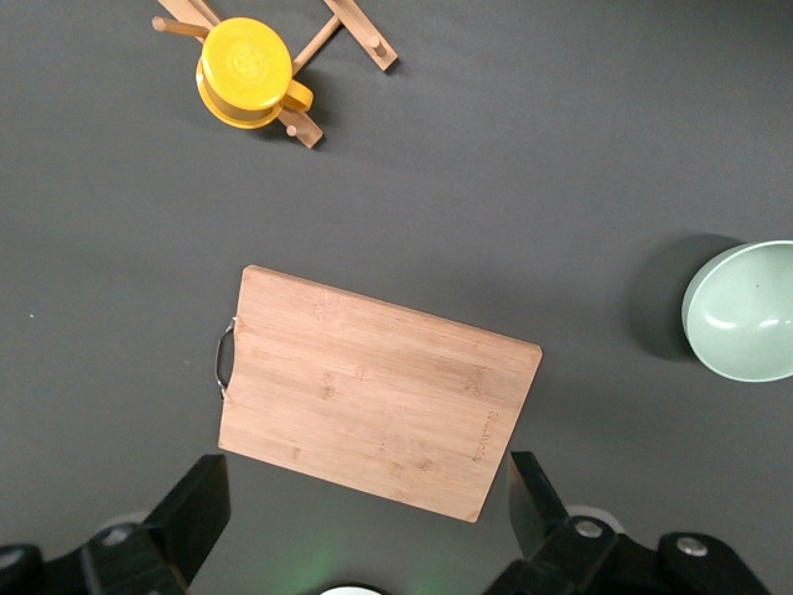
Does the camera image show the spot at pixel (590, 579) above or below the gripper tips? The spot at pixel (590, 579) appears below the gripper tips in the camera image.
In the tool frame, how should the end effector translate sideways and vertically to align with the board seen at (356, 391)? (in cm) Go 4 centimetres left and 7 centimetres down.
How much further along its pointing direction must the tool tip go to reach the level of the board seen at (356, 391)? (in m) 0.37 metres.
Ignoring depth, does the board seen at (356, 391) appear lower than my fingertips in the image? No.
